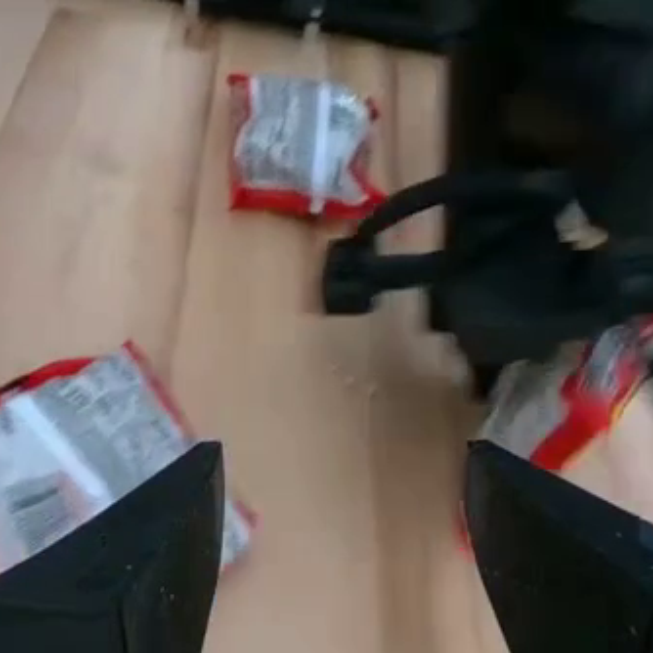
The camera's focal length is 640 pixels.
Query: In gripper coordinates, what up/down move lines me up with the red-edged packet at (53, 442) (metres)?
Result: 0.079 metres down.
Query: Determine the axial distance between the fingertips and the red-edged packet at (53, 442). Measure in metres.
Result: 0.153 metres.
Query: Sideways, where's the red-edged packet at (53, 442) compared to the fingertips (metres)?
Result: 0.116 metres to the left.
